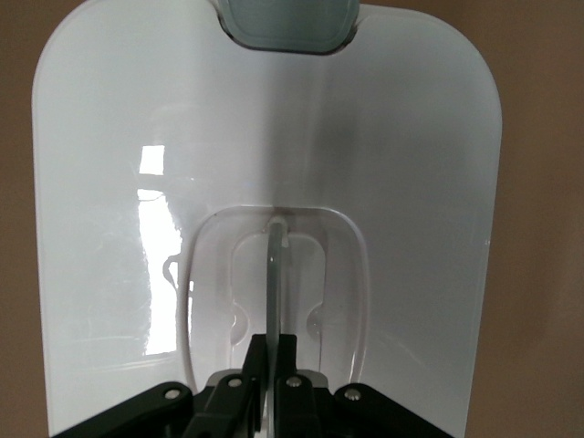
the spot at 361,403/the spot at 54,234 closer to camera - the spot at 361,403
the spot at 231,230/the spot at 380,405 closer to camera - the spot at 380,405
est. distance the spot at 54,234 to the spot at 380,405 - 16 centimeters
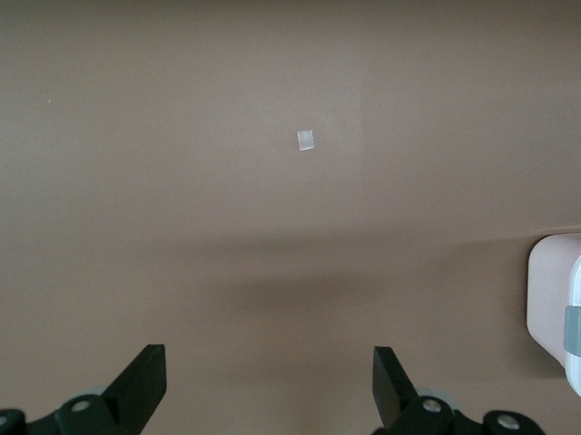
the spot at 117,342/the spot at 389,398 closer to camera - the spot at 389,398
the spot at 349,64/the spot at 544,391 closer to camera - the spot at 349,64
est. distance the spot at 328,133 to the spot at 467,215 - 26 centimeters
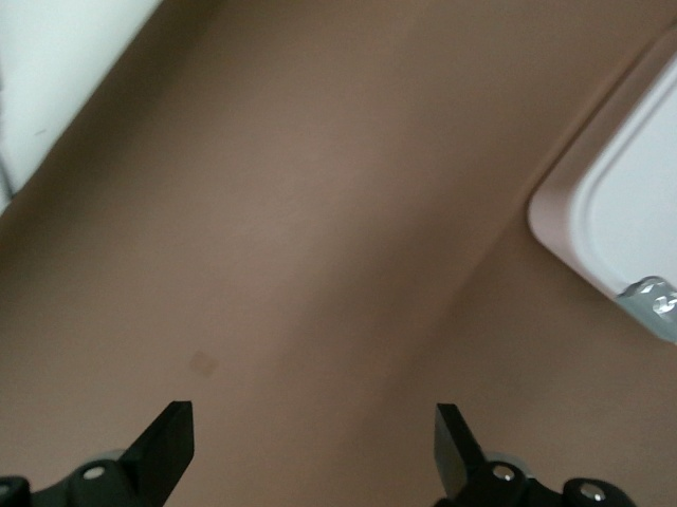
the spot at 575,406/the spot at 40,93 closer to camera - the spot at 40,93
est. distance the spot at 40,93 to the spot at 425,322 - 38 centimeters
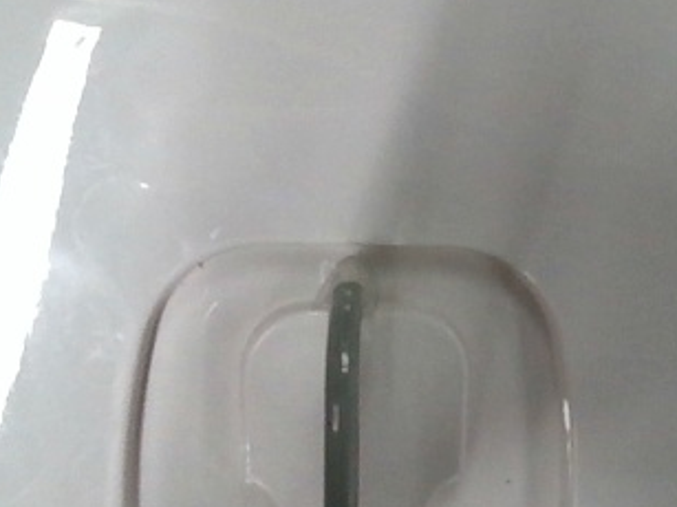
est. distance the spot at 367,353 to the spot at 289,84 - 6 centimeters
